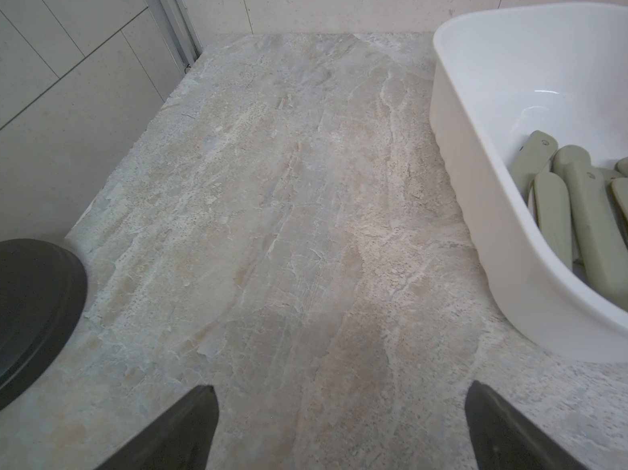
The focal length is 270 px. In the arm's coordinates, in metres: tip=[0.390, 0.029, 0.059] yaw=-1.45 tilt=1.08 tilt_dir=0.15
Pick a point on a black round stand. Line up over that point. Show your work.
Black round stand: at (26, 275)
Where the gripper would land: (350, 406)
Error right in the image ≈ -0.195 m
Error up in the image ≈ 0.065 m
Image right, in the arm's axes = (cos(yaw), sin(yaw)) = (cos(-1.45), sin(-1.45)) = (0.121, -0.993)
Image up, in the arm's axes = (-sin(yaw), cos(yaw)) = (0.993, 0.121)
Move = error right · image right + error up · image up = -0.195 · (0.121, -0.993) + 0.065 · (0.993, 0.121) = (0.041, 0.202) m
Target = tip + move = (0.390, 0.029) + (0.041, 0.202) = (0.431, 0.231) m
Length of the move = √(0.041² + 0.202²) = 0.206 m
Already lined up (within 0.02 m)? 0.206 ≥ 0.02, so no
